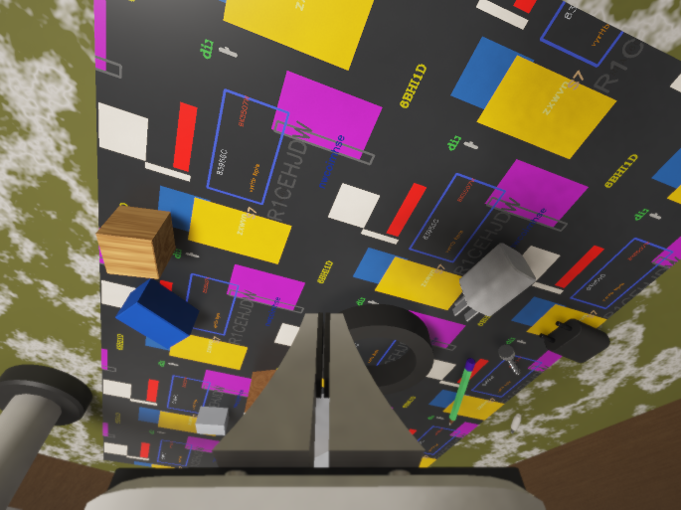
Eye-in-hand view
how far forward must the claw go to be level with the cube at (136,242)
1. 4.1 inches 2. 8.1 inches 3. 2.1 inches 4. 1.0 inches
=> 1
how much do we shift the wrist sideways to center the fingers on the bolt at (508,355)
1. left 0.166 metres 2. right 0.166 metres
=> 2
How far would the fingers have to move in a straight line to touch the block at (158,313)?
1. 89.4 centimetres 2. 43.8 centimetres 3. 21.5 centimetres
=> 3
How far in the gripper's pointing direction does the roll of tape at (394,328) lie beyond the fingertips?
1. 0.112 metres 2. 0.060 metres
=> 1
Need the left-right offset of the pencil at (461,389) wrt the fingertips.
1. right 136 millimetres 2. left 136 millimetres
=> 1
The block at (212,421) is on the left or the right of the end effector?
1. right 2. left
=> 2
